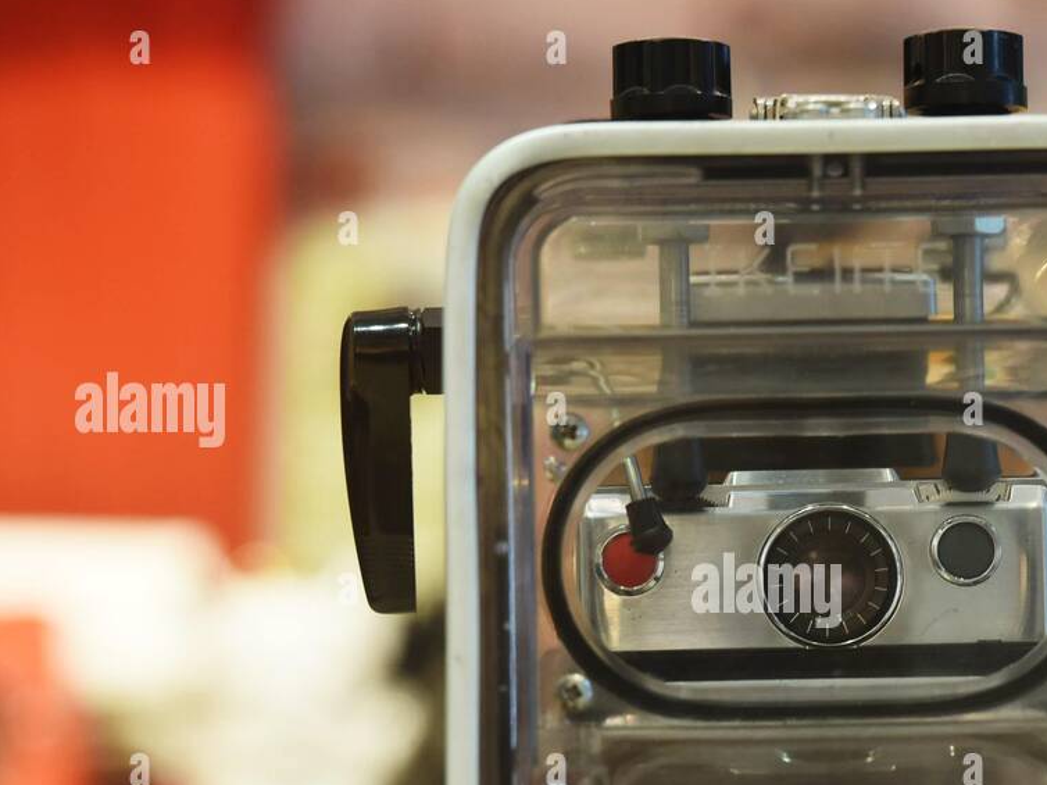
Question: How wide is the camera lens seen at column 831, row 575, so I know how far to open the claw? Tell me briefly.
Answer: 0.029 metres wide.

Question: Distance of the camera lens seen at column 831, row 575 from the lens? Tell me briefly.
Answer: About 0.556 metres from the camera.

